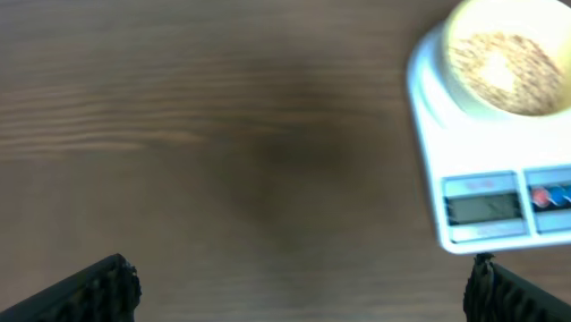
distance from pixel <492, 23> to pixel <239, 93>? Report lengths in cm. Tell me briefly. The Euclidean distance from pixel <492, 23> to pixel <239, 93> measures 24.0 cm.
depth from camera for pixel <492, 23>
Report lengths in cm. Tell me briefly. Measured from the camera, pixel <492, 23> is 30.6 cm away.
Give me the depth of pixel <501, 133>. Report lengths in cm. Tell me briefly. The distance from the camera to pixel <501, 133> is 31.0 cm.
What is the Euclidean distance between pixel <216, 195> and pixel <222, 171>? Report lengths in cm. Tell me briefly. The real-world distance between pixel <216, 195> and pixel <222, 171> is approximately 2.3 cm.
Work out how far pixel <216, 195> is from the camera's viewpoint. Report lengths in cm. Tell me briefly. From the lens, pixel <216, 195> is about 33.7 cm away.
